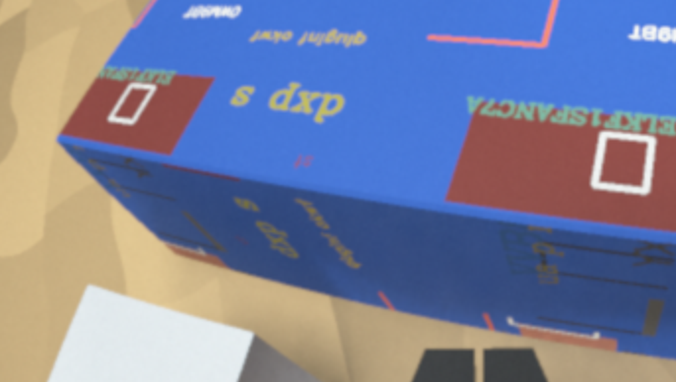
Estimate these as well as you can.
Query: Tell me which of the spot at (375, 205) and the spot at (32, 65) is more distant from the lens.
Result: spot at (32, 65)
Query: Tell me the distance between the camera and the box @ (574, 99). (Unit: centimeters) Just the number.
Result: 9.5
Query: What's the depth to the spot at (373, 381) (centimeters)? Just the number.
Result: 14.1
